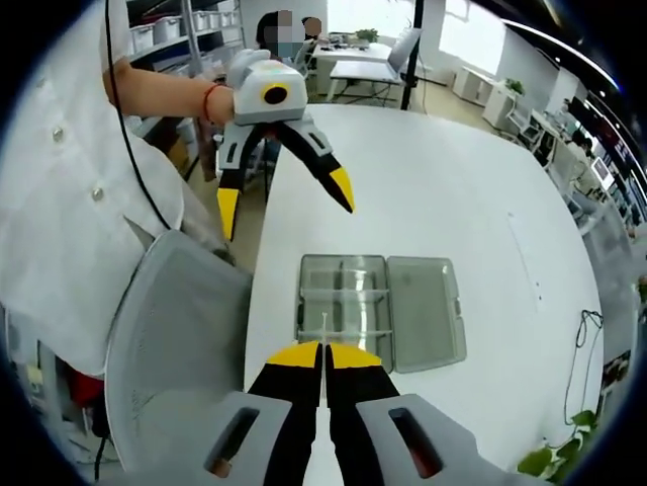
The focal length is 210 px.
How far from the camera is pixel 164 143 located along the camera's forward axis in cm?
109.0

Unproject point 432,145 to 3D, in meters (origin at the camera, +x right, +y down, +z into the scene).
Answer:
(0.314, -0.297, 0.515)

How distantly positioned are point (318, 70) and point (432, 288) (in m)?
2.74

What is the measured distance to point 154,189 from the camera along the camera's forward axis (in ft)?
0.64

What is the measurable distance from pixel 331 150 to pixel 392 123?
498mm

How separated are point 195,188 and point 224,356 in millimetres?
1603

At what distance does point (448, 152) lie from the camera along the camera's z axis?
504mm

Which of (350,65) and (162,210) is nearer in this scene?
(162,210)

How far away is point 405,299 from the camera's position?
27.5 cm

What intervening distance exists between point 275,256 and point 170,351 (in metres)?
0.22

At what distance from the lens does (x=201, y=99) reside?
0.20 meters

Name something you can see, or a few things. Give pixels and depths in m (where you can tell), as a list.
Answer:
- divider (324, 328)
- box (344, 309): 0.295 m
- grey chair (173, 335): 0.199 m

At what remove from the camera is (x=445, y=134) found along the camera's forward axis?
0.56 metres

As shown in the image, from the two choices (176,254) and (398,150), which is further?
(398,150)

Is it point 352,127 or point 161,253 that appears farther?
point 352,127

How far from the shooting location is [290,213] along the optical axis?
1.257ft

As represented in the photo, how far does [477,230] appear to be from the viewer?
1.203ft

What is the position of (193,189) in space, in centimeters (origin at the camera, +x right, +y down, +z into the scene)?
(-104.1, -45.9, 143.2)
